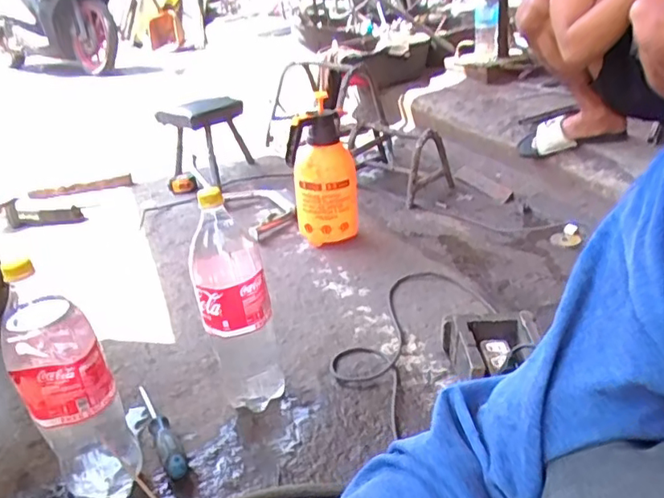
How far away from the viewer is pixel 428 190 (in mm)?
1670

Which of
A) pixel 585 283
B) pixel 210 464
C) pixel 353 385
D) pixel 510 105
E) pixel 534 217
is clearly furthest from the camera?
pixel 510 105

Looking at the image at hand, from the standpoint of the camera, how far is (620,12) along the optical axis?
1136 mm

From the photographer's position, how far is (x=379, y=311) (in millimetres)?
1054

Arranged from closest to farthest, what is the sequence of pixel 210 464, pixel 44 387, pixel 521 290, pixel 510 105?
pixel 44 387, pixel 210 464, pixel 521 290, pixel 510 105

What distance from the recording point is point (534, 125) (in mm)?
1619

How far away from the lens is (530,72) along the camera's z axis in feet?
7.11

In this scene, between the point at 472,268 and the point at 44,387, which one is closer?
the point at 44,387

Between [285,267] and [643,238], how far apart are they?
1.02 metres

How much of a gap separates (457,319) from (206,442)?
403 millimetres

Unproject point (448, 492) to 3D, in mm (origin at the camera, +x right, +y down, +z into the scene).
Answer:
(57, 120, 283)

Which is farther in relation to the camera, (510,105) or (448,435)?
(510,105)

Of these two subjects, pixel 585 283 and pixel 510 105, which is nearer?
pixel 585 283

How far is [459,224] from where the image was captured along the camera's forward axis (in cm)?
150.5

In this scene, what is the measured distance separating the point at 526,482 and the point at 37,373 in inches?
21.54

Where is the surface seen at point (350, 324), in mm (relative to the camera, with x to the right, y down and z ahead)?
(32, 133, 1026)

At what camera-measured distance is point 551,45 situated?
4.198 ft

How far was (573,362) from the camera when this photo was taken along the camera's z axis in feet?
0.88

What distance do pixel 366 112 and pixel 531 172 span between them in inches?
41.31

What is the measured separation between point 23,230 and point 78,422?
3.624ft

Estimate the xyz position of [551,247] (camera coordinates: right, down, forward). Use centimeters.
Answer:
(51.1, -0.3, 134.3)

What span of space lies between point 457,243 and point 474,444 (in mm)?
1123

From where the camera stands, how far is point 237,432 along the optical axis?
32.11 inches
